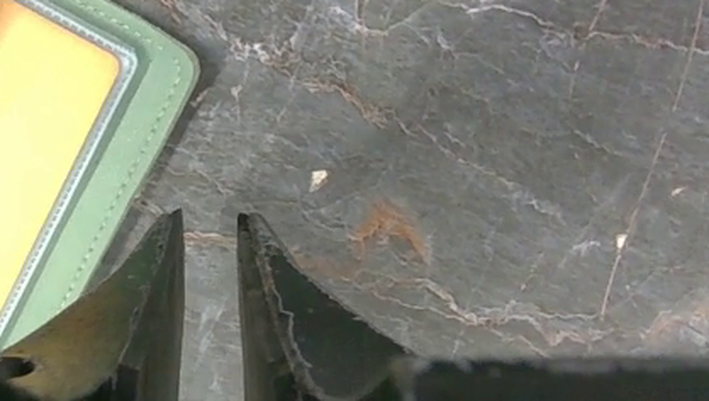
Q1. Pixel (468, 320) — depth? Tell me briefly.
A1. Pixel (468, 320) sits 190 mm from the camera.

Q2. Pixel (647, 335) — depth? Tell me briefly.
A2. Pixel (647, 335) sits 196 mm from the camera.

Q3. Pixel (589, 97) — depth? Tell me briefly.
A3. Pixel (589, 97) sits 174 mm from the camera.

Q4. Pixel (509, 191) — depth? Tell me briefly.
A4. Pixel (509, 191) sits 180 mm from the camera.

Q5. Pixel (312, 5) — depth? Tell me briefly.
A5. Pixel (312, 5) sits 160 mm from the camera.

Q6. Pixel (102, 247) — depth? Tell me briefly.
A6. Pixel (102, 247) sits 171 mm from the camera.

